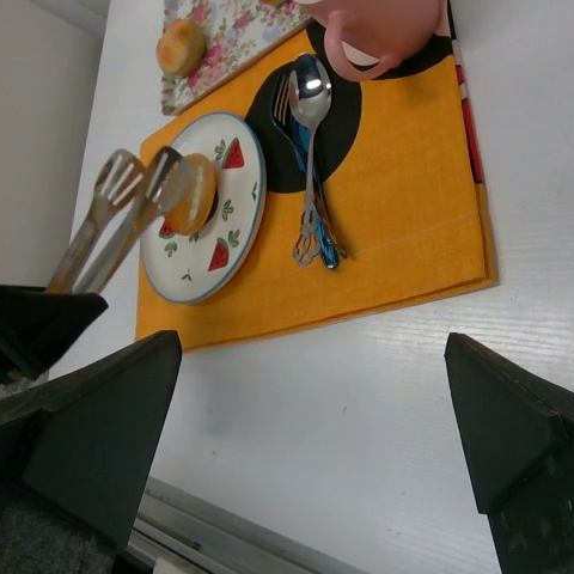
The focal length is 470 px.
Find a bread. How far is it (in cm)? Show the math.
Position in the image: (181, 48)
Opposite edges: (164, 72), (197, 25)
Size in pixels = sqrt((197 - 164)^2 + (72 - 25)^2) = 57 px
Actual size: about 6.7 cm
Depth = focal length * actual size / size in pixels = 470 * 6.7 / 57 = 55.2 cm
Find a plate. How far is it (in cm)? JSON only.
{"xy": [187, 268], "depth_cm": 49.8}
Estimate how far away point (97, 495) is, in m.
0.10
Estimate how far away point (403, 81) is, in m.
0.37
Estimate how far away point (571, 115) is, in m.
0.29
